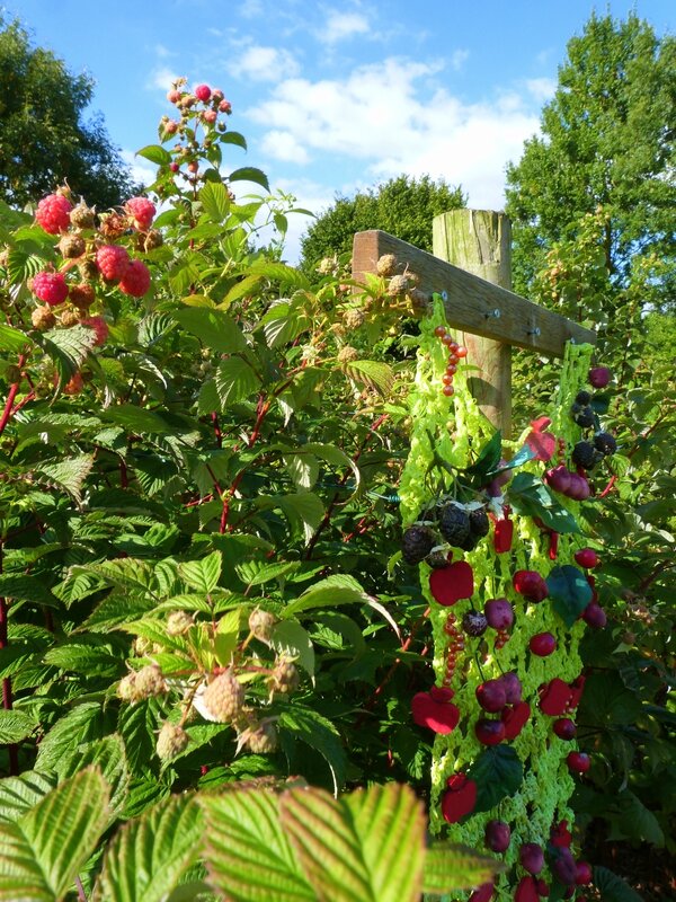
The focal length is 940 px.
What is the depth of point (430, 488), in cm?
106.1
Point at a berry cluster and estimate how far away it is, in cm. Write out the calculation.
Position in the image: (452, 359)
Edges: (444, 326), (451, 396)
Span in the image = sqrt((451 - 444)^2 + (396 - 326)^2) = 70 px
True span ≈ 8.3 cm
Distance from the camera = focal length * true span / span in the image = 940 * 8.3 / 70 = 111.5 cm
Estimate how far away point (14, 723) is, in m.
0.953
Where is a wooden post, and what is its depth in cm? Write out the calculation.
Position in the image: (494, 266)
Edges: (469, 210), (505, 435)
Span in the image = sqrt((505 - 469)^2 + (435 - 210)^2) = 228 px
True span ≈ 35.7 cm
Distance from the camera = focal length * true span / span in the image = 940 * 35.7 / 228 = 147.2 cm
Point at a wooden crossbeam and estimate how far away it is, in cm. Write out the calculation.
Position in the image: (472, 299)
Edges: (355, 242), (594, 342)
Span in the image = sqrt((594 - 355)^2 + (342 - 242)^2) = 259 px
True span ≈ 34.9 cm
Distance from the camera = focal length * true span / span in the image = 940 * 34.9 / 259 = 126.7 cm
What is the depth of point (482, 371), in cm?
146.3
